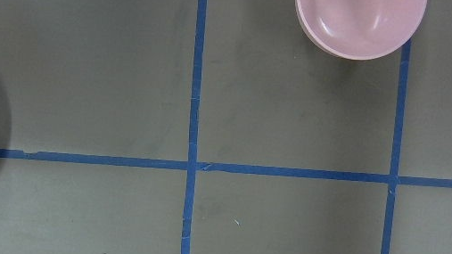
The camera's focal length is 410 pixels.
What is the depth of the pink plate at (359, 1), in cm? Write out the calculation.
True size: about 13.5 cm
Edge pixels: (296, 6), (425, 6)
Apparent size = 425 - 296 = 129 px
Distance from the camera = focal length * true size / apparent size = 410 * 13.5 / 129 = 42.9 cm
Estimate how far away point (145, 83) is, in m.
0.470
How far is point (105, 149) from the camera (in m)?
0.474
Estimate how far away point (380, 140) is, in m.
0.485
